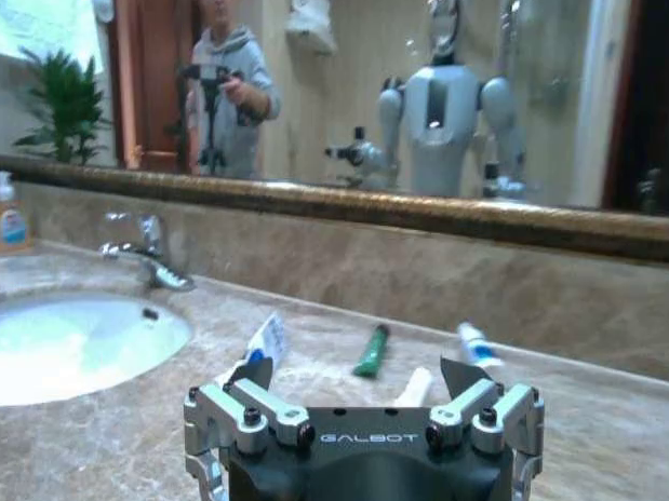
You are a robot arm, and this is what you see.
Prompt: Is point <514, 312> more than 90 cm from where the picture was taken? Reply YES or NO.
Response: NO

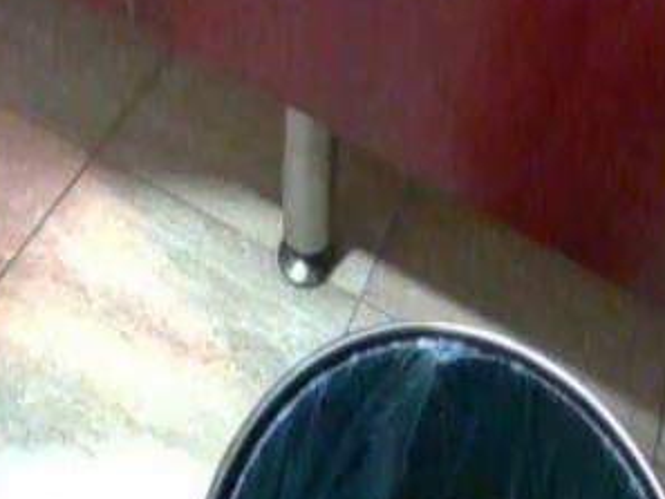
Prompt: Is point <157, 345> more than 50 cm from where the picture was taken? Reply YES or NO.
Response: YES

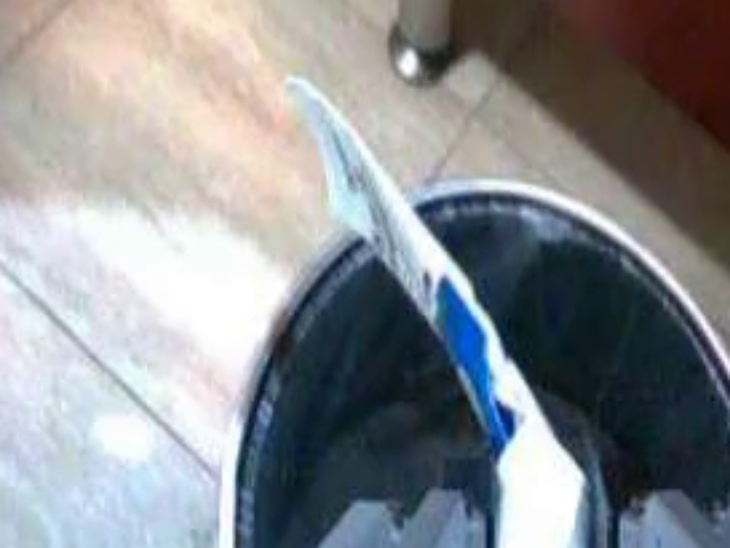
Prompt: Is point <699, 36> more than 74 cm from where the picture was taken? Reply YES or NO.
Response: NO

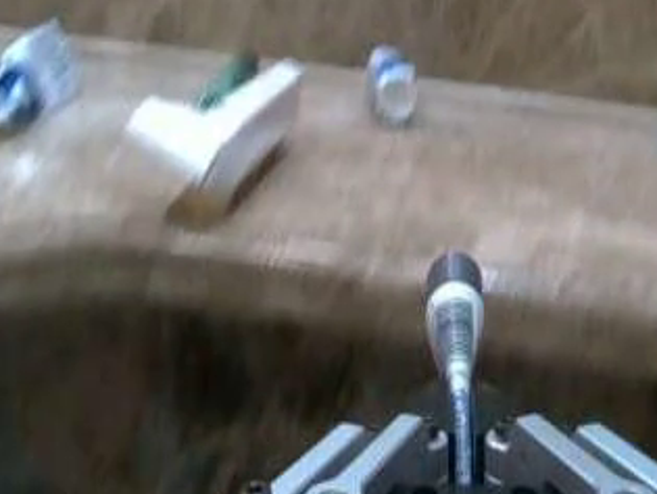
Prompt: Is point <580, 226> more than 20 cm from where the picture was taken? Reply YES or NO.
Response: YES

